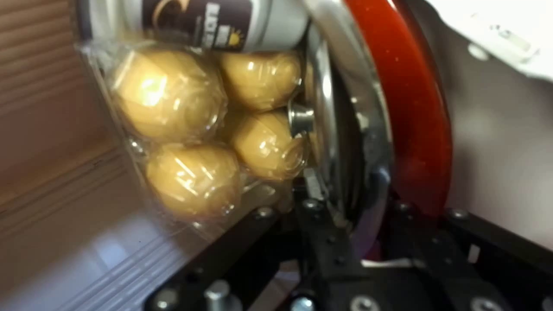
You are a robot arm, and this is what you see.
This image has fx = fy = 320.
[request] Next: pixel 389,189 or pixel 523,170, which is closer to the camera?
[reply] pixel 389,189
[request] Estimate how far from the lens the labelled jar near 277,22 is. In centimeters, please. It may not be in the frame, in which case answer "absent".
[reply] 11.1
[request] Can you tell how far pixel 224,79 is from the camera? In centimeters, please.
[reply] 13.6
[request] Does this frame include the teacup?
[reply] No.
